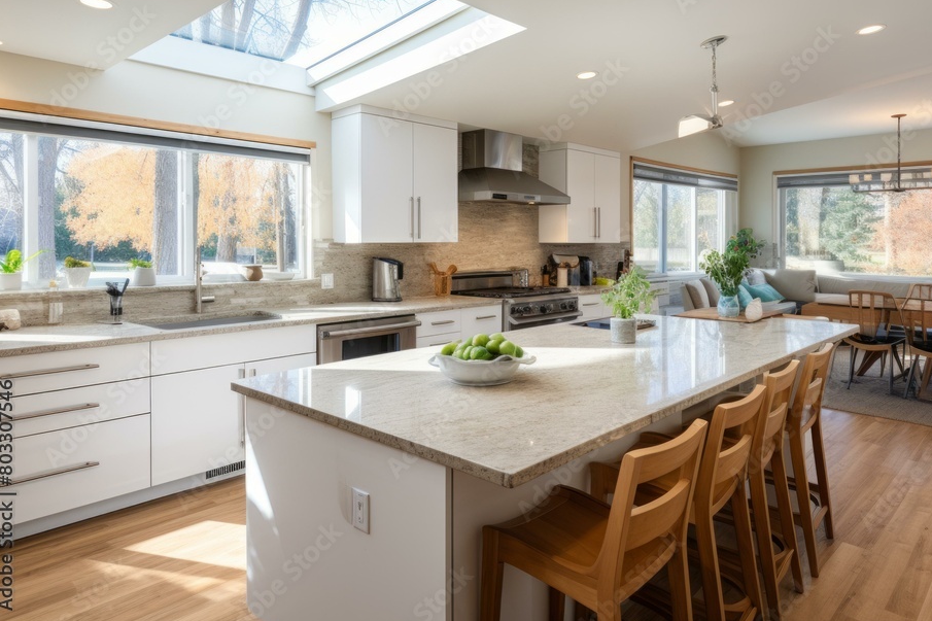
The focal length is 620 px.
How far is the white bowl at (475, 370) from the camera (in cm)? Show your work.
Opposite edges: (429, 360), (535, 362)
True span ≈ 32.5 cm
Span in pixels = √((535 - 429)² + (362 - 360)²) = 106 px
Distance from the camera = focal length × true span / span in pixels = 620 × 32.5 / 106 = 190.1 cm
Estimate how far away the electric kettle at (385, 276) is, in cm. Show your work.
Opposite edges: (387, 257), (387, 301)
True span ≈ 31.4 cm
Span in pixels = 301 - 257 = 44 px
Distance from the camera = focal length × true span / span in pixels = 620 × 31.4 / 44 = 442.5 cm
